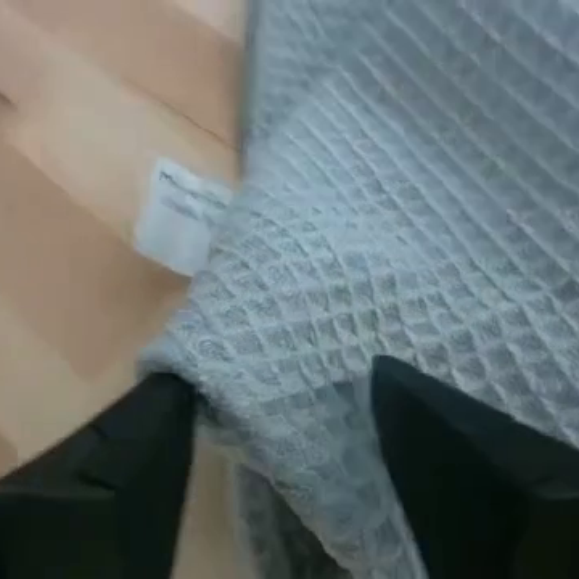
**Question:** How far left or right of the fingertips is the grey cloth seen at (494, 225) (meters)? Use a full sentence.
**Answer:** To line the gripper up with the grey cloth seen at (494, 225), it needs to move 0.06 meters right.

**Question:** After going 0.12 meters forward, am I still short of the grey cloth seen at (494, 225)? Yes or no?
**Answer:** No

